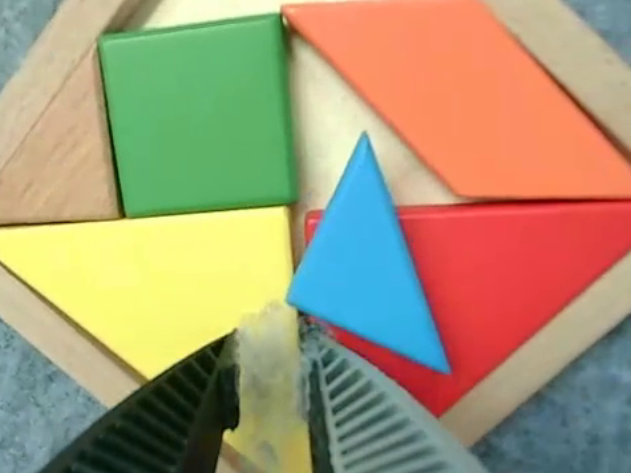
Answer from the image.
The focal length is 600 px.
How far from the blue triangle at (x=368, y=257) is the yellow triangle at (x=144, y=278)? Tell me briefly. Roughly 4.7 cm.
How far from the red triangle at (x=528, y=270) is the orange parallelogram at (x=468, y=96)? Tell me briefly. Roughly 3.5 cm.
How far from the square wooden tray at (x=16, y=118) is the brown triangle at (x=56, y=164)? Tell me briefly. Roughly 1.2 cm.
